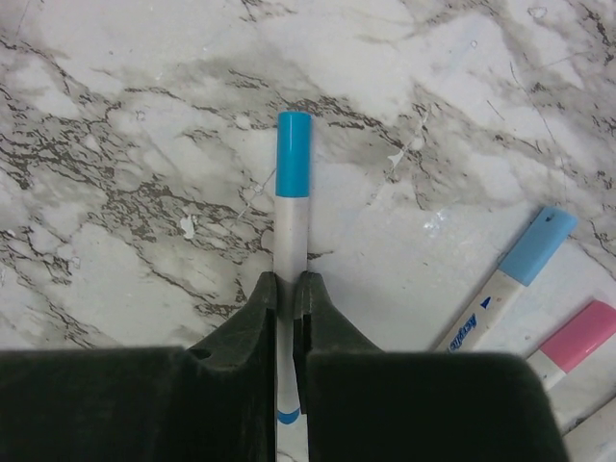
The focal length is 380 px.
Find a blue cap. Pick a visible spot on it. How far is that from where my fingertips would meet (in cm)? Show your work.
Where the fingertips would meet: at (292, 279), depth ≈ 14.9 cm
Blue cap: at (551, 228), depth ≈ 13.8 cm
Forward = object depth − fingertip depth = 13.8 − 14.9 = -1.1 cm
Right of the fingertips ≈ 9.6 cm
Down from the fingertips ≈ -2.0 cm
Straight-line distance = √(forward² + right² + down²) = √((-1.1)² + 9.6² + (-2.0)²) = 9.9 cm
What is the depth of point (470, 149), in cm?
14.3
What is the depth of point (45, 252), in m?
0.15
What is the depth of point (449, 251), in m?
0.15
